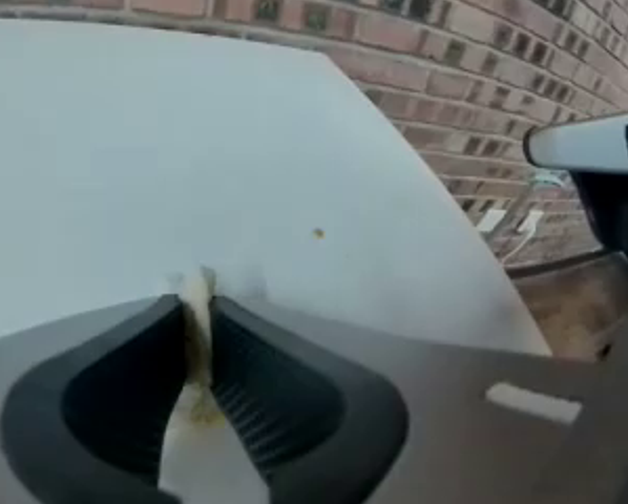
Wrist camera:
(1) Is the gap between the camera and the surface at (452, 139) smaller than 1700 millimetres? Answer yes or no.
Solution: yes
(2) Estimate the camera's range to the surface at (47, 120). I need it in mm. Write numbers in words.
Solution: one hundred fifty-nine millimetres
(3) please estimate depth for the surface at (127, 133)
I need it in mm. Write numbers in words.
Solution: one hundred eighty-four millimetres
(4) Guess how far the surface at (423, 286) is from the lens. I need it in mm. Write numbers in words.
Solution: one hundred ninety-six millimetres
